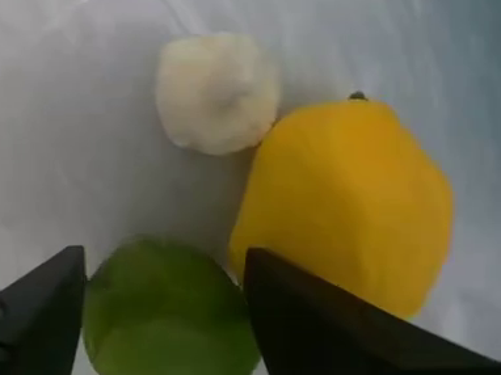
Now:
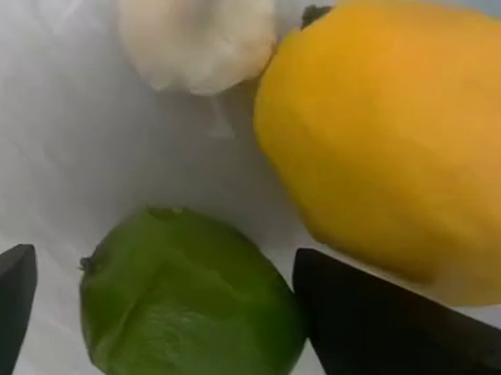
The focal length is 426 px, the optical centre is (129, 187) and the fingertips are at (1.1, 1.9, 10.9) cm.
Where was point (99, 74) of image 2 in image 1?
[126, 124]
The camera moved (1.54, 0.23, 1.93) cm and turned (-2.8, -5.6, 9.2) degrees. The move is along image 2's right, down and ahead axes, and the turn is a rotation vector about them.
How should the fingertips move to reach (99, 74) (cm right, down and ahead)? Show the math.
Match in image 1: (126, 124)
Lens distortion: small
Corrected for the turn = (126, 124) rotated by (2.8, 5.6, -9.2) degrees = (156, 100)
Disparity in x = 156 − 99 = 57 px
Pixels from centre = 156 − 129 = 27 px
Depth = (focal length × move right − pixels from centre × move ahead) ÷ disparity = (426 × 1.54 − 27 × 1.93) ÷ 57 = (656.04 − 52.11) ÷ 57 = 603.93 ÷ 57 = 10.6 cm
Right of the camera = (x − centre x) × depth ÷ focal length = (99 − 129) × 10.6 ÷ 426 = -0.7 cm
Down from the camera = (y − centre y) × depth ÷ focal length = (74 − 187) × 10.6 ÷ 426 = -2.8 cm
From the fingertips = (right, down, depth) − fingertips = (-0.7, -2.8, 10.6) − (1.1, 1.9, 10.9) = (-1.8, -4.7, -0.3) cm
Between the fingers? no
